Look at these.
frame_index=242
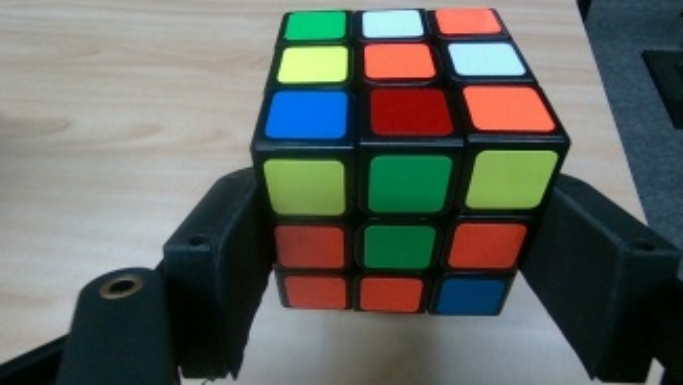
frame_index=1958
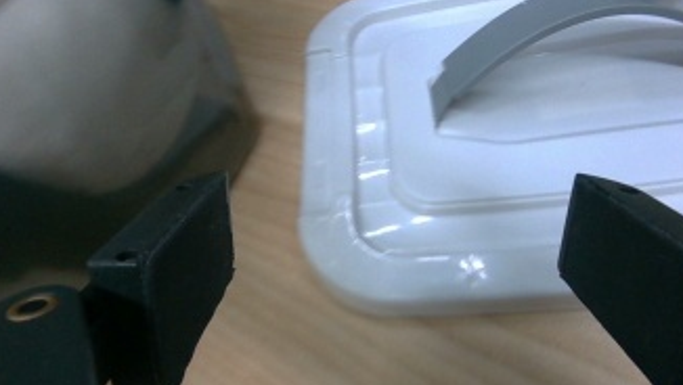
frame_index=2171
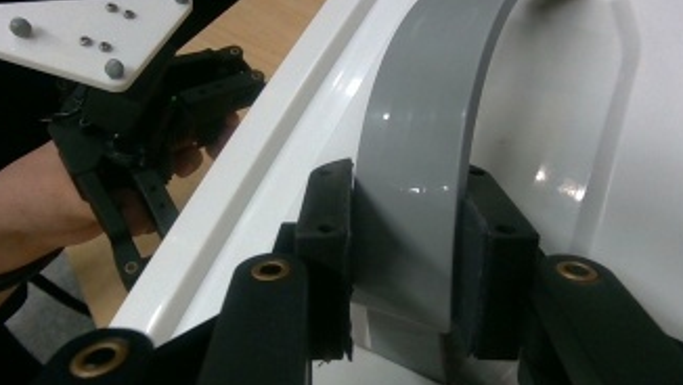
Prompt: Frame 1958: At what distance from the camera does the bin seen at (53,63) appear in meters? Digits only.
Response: 0.127

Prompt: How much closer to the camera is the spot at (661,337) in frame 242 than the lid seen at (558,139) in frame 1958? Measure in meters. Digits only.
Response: 0.114

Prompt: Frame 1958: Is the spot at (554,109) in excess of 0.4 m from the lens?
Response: no

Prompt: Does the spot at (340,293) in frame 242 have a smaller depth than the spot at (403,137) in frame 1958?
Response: yes

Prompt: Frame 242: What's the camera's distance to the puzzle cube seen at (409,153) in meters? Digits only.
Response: 0.077

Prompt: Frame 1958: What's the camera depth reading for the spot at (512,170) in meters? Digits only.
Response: 0.179

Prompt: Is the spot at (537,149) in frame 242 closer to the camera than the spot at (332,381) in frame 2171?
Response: yes

